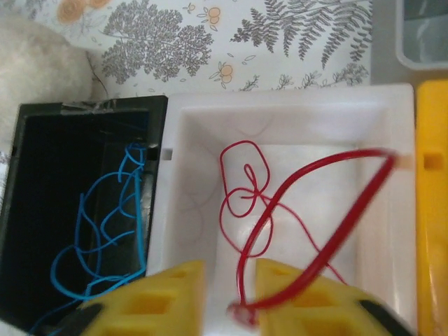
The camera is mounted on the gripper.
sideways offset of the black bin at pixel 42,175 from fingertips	Left: 14 cm.
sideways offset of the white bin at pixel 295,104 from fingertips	Right: 3 cm.
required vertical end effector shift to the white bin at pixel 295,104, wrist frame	Up: 4 cm.
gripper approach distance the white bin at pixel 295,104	6 cm.
